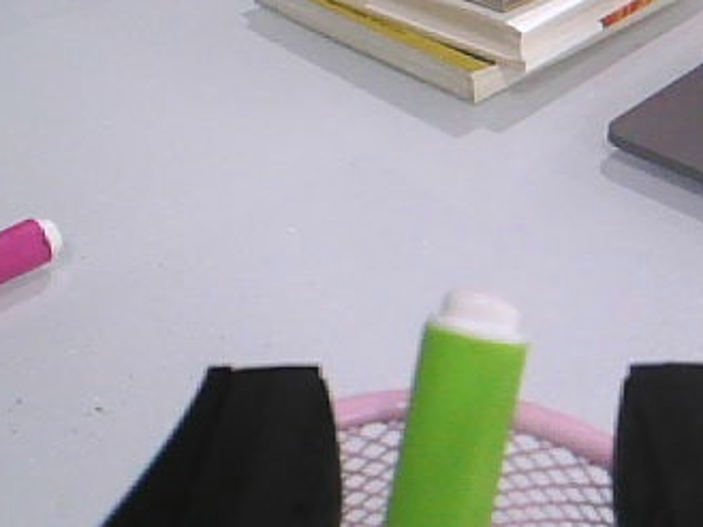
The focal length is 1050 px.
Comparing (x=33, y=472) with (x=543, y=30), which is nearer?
(x=33, y=472)

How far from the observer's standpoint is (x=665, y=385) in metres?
0.108

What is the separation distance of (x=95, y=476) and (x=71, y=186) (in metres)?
0.147

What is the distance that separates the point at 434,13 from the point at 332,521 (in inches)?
14.96

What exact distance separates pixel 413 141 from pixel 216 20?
0.156 m

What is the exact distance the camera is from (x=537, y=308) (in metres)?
0.340

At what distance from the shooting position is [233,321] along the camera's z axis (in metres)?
0.341

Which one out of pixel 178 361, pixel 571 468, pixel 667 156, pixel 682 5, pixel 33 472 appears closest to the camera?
pixel 571 468

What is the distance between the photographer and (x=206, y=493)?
0.095 m

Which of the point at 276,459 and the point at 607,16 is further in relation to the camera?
the point at 607,16

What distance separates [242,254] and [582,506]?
0.216 meters

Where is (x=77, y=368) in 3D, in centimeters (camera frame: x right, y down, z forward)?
(-8.0, 3.0, 32.7)

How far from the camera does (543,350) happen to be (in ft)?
1.063

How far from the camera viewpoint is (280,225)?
0.382 metres

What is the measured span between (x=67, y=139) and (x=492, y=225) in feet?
0.586

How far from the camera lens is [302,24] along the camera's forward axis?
1.703ft

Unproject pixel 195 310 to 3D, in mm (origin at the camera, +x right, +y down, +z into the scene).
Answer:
(-49, 15, 345)

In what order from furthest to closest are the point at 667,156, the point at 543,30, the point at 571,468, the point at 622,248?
the point at 543,30, the point at 667,156, the point at 622,248, the point at 571,468

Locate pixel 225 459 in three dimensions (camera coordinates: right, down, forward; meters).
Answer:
(-0.011, 0.018, 0.099)

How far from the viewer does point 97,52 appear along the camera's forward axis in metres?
0.501

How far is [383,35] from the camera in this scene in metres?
0.476

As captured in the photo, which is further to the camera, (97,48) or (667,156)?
(97,48)
